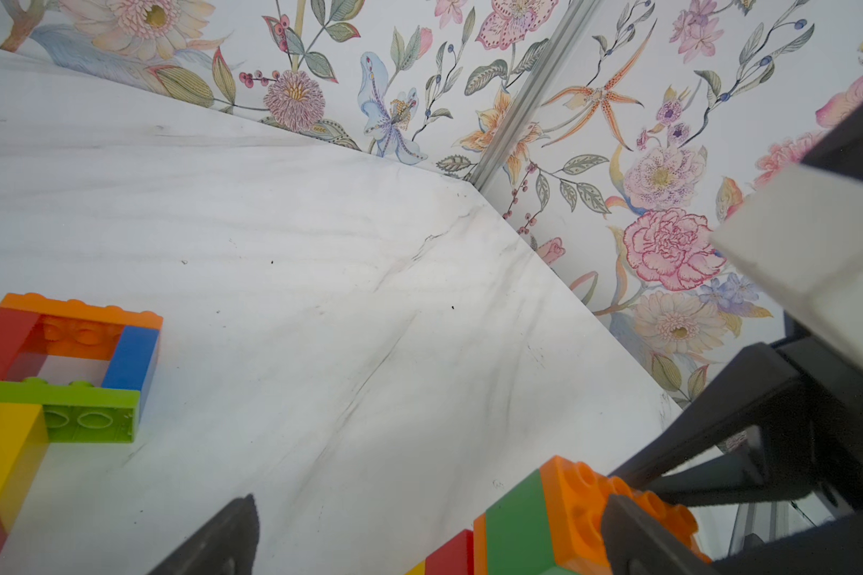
The orange brick near (34, 303) sits 22.1 cm from the gripper's fingertips.
